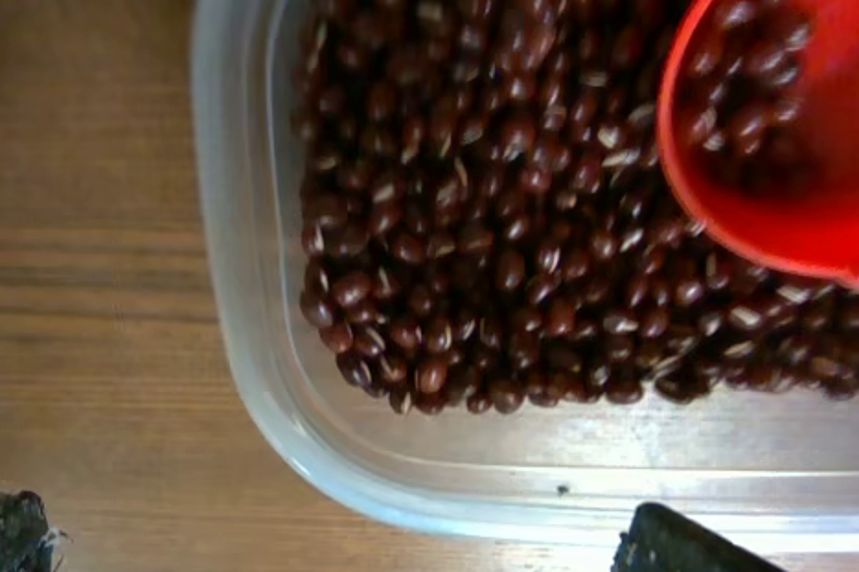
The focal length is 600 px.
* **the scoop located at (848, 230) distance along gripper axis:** 26 mm
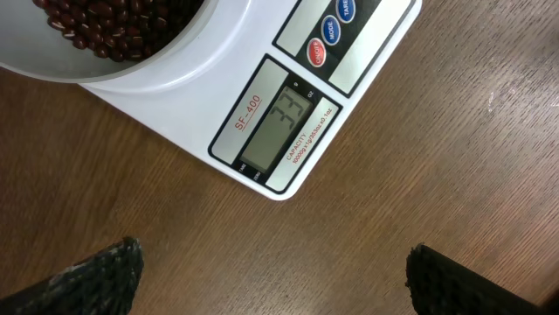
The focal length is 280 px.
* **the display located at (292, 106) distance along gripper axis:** 95 mm
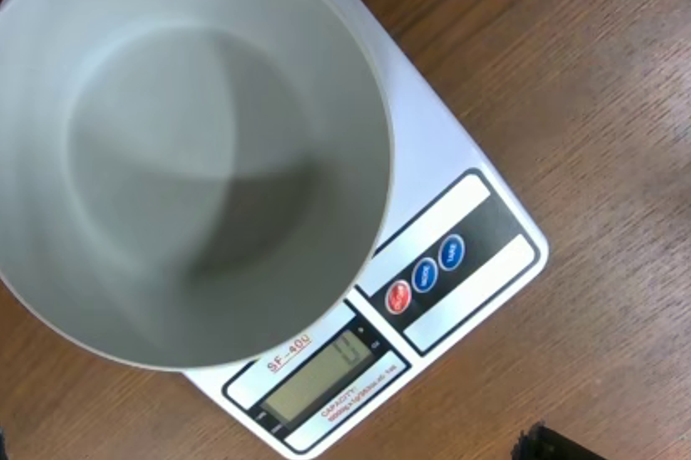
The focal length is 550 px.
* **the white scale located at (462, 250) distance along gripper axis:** 136 mm
